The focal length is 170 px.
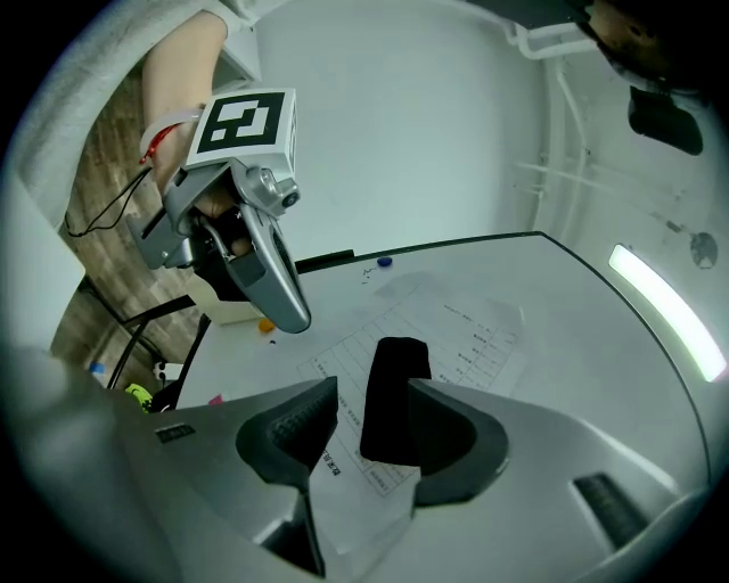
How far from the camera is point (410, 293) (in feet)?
0.830

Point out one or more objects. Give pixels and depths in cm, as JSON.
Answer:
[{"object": "eraser", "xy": [396, 362], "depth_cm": 17.1}]

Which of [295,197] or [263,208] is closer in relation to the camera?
[263,208]

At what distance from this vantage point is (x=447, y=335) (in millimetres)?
190

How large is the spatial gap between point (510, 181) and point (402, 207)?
6.386 ft

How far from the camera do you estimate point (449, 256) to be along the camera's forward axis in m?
0.317

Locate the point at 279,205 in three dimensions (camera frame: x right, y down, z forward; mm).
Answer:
(-83, -82, 141)

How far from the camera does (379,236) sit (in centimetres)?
37.0

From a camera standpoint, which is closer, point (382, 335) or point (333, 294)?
point (382, 335)

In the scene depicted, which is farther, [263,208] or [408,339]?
[408,339]

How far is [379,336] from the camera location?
20.3 centimetres

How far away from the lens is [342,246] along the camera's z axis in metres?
0.366

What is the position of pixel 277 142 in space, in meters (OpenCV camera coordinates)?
(-0.056, -0.092, 0.078)

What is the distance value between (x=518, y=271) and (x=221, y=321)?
0.550 m

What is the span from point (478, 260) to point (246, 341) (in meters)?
0.426

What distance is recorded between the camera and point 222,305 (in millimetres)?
228

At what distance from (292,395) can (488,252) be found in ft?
1.319

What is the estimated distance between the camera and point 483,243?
0.345 m
